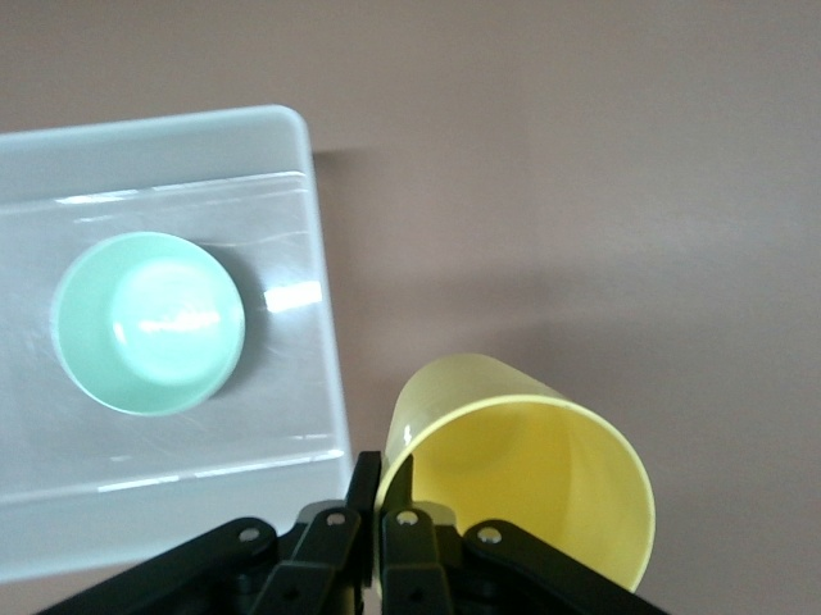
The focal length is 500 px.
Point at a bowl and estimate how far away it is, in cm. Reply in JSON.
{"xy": [148, 320], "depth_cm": 36.4}
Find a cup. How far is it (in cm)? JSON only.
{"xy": [526, 474], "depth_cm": 19.3}
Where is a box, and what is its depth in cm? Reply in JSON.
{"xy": [321, 276], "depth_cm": 29.1}
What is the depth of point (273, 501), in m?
0.33
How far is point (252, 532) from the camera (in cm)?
11.0
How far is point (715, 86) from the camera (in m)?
0.39
